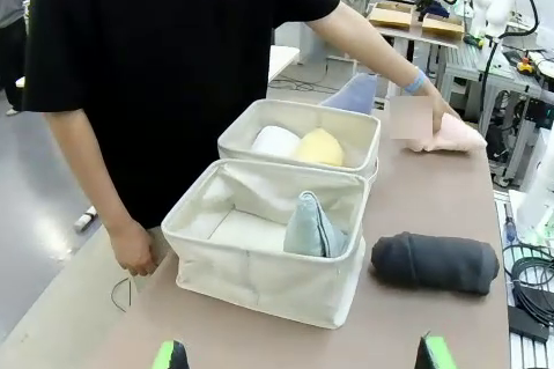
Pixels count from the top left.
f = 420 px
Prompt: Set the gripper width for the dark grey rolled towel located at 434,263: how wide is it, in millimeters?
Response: Probably around 90 millimeters.

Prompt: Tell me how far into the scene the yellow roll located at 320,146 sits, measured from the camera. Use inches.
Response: Depth: 34 inches.

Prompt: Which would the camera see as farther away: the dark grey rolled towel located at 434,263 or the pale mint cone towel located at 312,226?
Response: The dark grey rolled towel.

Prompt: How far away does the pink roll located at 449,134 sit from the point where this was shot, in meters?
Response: It's 0.99 meters away.

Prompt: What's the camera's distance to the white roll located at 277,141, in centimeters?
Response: About 87 centimeters.

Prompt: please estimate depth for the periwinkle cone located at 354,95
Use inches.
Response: I'd estimate 37 inches.

